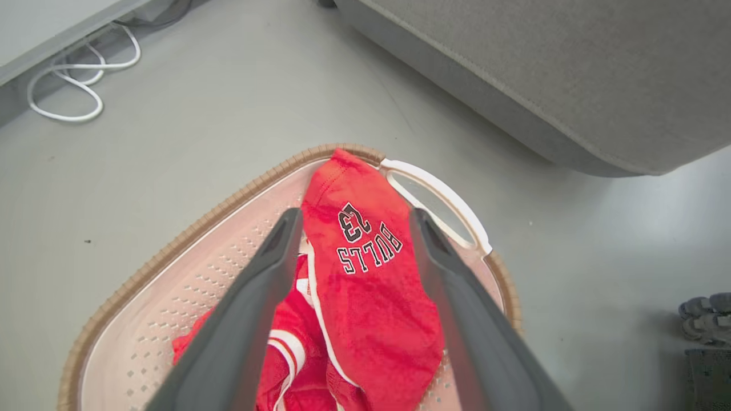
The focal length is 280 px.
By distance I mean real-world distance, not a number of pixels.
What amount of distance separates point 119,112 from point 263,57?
0.243 metres

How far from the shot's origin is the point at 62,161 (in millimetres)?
377

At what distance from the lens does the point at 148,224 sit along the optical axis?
35.4 centimetres

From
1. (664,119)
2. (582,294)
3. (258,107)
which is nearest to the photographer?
(664,119)

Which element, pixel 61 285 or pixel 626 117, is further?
pixel 61 285

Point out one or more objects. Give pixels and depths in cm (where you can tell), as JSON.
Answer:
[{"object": "white cable", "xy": [74, 85]}, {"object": "lettered garment", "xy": [371, 297], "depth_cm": 23.3}]

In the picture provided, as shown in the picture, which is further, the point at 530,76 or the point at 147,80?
the point at 147,80

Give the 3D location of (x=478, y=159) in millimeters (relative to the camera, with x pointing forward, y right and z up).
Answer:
(429, 175, 58)

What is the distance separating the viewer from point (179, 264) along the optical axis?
22.9cm

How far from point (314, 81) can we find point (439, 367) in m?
0.443

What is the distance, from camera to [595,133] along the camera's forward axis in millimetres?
293

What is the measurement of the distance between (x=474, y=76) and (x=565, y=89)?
10.9cm

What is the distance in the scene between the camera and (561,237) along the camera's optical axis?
1.271 ft

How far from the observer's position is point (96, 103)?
420 millimetres

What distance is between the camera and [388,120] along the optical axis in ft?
1.490

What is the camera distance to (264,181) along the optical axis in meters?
0.242

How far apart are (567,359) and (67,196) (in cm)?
67.8

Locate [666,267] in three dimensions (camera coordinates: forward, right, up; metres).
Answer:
(0.381, 0.433, -0.102)
